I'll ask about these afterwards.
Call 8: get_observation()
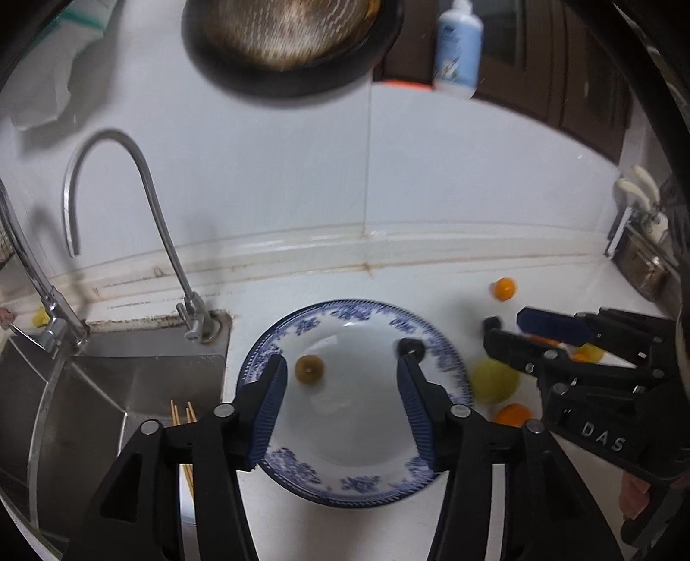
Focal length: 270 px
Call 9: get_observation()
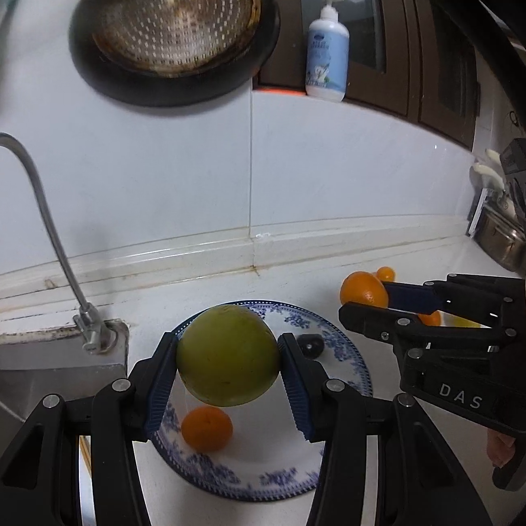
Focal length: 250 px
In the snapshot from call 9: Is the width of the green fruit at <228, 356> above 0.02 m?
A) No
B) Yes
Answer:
B
